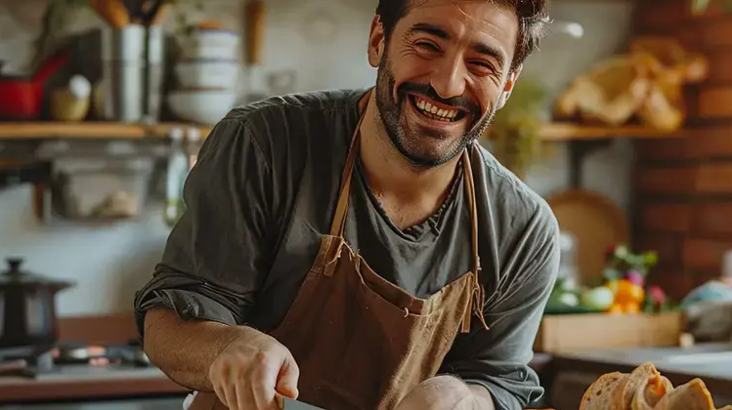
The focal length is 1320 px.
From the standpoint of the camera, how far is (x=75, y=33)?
396 cm

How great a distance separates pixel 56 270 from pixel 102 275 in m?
0.14

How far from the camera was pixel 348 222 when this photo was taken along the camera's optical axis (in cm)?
217

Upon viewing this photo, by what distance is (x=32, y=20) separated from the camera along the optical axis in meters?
3.92

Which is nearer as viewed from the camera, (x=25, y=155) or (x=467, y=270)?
(x=467, y=270)

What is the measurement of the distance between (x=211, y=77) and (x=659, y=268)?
1.69m

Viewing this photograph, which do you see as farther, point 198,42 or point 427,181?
point 198,42

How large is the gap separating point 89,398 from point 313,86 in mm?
1360

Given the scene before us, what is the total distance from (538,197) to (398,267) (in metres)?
0.32

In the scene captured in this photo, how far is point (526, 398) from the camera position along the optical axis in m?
2.18

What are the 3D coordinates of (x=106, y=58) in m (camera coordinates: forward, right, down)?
(3.81, -0.75, -0.43)

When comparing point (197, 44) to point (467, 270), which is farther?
point (197, 44)

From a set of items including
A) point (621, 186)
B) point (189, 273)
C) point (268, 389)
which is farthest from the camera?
point (621, 186)

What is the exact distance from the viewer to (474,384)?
2142 millimetres

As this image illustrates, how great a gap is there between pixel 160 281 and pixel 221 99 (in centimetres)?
189

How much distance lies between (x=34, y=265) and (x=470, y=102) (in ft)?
7.41

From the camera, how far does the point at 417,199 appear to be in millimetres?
2228

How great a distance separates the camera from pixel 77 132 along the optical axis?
3.74m

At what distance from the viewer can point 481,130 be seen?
6.90 ft

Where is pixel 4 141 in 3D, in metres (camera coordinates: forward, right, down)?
(3.87, -1.07, -0.19)

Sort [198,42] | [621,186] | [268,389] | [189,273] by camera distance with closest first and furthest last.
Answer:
1. [268,389]
2. [189,273]
3. [198,42]
4. [621,186]

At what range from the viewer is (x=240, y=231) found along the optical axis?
2071 millimetres

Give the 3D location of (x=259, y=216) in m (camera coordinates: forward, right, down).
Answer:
(2.11, -0.17, 0.02)
